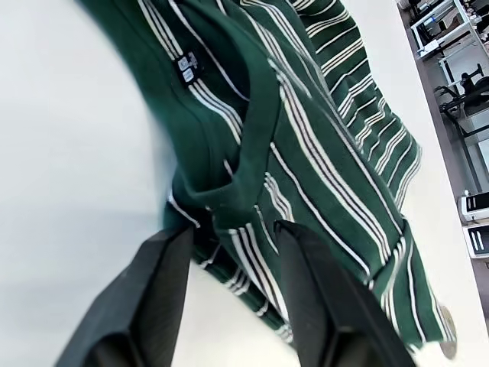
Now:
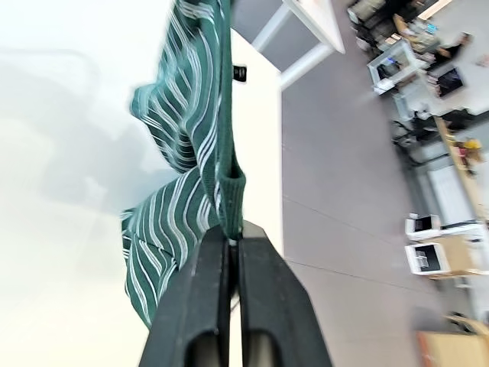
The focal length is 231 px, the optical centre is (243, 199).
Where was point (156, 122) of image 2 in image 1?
moved
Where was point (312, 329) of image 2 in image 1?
on the gripper
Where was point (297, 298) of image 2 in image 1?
on the gripper
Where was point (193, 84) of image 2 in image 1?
moved
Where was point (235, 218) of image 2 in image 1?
moved
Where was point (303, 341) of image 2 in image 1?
on the gripper
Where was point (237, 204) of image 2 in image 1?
moved
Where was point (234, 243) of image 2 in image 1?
on the gripper
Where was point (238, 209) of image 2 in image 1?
moved
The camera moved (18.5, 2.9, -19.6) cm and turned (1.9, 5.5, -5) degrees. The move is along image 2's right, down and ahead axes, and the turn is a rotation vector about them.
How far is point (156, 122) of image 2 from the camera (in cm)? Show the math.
In image 1: it moved, so can't triangulate
Depth by eye ≈ 19.2 cm
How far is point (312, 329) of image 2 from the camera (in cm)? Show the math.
In image 1: it moves with the camera, so can't triangulate
Depth by eye ≈ 5.9 cm
